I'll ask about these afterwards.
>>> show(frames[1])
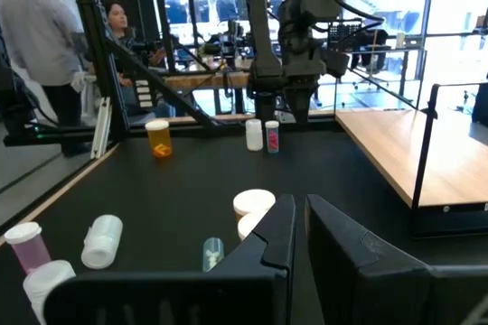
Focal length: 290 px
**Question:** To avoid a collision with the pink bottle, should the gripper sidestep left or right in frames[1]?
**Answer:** Right.

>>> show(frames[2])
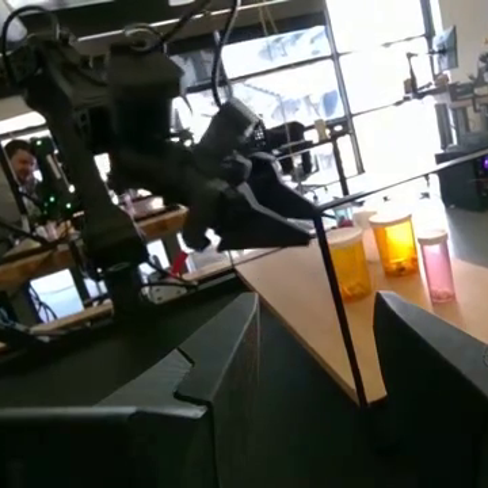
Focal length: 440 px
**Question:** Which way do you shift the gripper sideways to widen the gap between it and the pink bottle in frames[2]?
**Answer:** Left.

